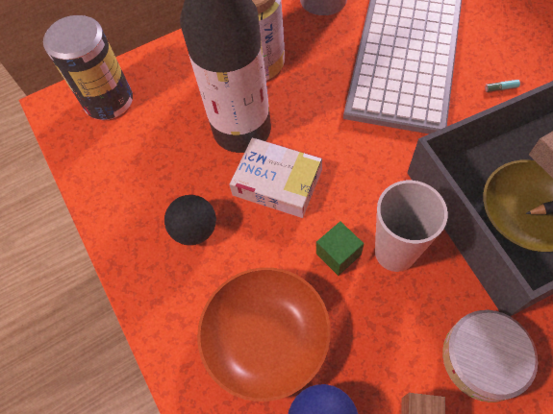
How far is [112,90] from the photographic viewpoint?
64.2 cm

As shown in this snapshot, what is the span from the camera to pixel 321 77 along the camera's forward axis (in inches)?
27.40

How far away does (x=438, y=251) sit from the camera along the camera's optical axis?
0.577 metres

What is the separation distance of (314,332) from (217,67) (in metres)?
0.285

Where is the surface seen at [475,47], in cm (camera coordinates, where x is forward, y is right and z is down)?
(70.4, 27.8, -22.3)

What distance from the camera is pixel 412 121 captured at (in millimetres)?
639

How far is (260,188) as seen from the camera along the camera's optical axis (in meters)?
0.593

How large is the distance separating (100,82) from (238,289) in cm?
29.8

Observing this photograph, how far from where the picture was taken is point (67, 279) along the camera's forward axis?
1.420 metres

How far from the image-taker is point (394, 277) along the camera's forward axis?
56.6 cm

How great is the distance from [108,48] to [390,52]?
360mm

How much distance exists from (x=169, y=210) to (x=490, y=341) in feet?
1.163

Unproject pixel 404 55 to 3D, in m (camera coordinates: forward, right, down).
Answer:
(0.683, 0.172, -0.205)

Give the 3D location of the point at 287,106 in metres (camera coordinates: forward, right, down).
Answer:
(0.678, 0.014, -0.133)

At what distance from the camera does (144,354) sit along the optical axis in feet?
1.794

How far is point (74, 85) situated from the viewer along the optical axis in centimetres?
62.2
